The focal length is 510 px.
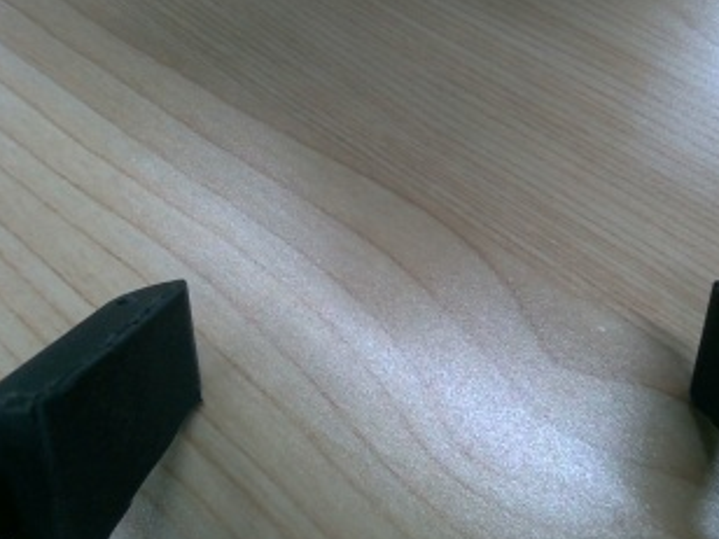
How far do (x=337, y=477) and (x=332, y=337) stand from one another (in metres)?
0.03

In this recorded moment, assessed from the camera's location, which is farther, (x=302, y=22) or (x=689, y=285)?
(x=302, y=22)

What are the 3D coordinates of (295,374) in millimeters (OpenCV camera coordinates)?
(-12, 21, 102)

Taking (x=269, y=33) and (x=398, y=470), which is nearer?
(x=398, y=470)

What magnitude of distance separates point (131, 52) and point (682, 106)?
14.7cm

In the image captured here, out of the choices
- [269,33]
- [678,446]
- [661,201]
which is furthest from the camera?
[269,33]

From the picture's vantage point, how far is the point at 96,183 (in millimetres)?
125

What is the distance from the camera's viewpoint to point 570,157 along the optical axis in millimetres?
119

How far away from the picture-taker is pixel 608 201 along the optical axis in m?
0.11

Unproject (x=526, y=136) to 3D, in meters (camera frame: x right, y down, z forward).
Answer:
(0.041, -0.033, 0.123)

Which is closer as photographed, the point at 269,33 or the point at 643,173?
the point at 643,173

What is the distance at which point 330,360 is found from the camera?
103 mm

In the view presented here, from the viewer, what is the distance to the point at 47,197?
0.407 ft

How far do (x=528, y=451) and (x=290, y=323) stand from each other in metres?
0.05

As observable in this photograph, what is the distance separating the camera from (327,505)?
0.09m

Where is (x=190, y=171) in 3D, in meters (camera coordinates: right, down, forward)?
(-0.040, -0.023, 0.124)

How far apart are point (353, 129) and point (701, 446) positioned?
10.1cm

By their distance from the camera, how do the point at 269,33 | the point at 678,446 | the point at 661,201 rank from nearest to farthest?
the point at 678,446 → the point at 661,201 → the point at 269,33

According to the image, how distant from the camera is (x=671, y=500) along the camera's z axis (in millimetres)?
87

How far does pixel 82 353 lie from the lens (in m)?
0.07

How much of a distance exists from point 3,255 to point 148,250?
32 millimetres

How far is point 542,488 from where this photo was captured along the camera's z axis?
0.09 metres
